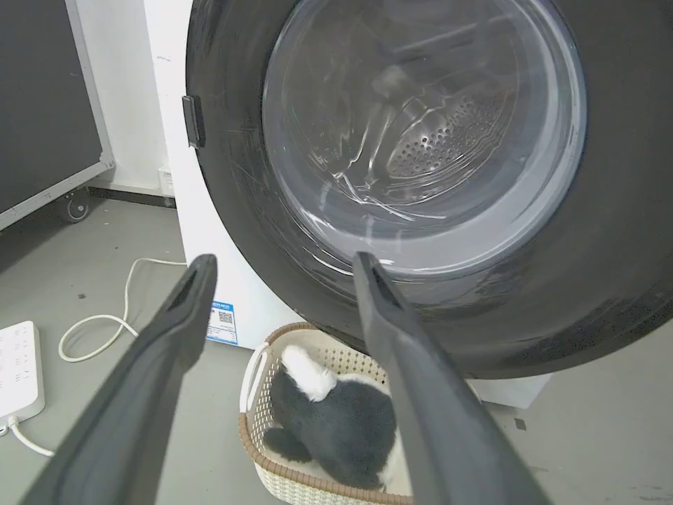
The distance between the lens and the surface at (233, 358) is 26.3 inches.
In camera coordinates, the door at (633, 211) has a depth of 13.6 inches.
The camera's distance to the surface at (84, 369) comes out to 24.1 inches.
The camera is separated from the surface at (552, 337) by 15.2 inches.
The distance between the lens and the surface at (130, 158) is 43.2 inches.
